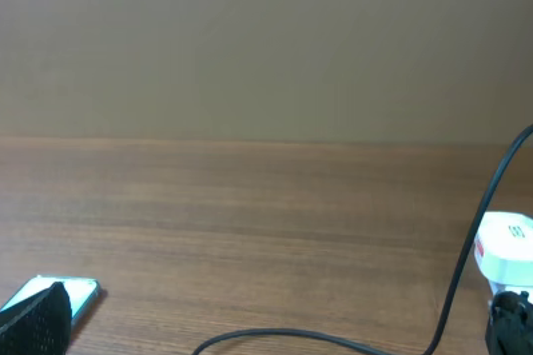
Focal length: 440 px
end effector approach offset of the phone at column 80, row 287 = 8.4 inches
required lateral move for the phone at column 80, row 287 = Left
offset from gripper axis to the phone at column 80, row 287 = 6.7 inches to the left, 7.3 inches down
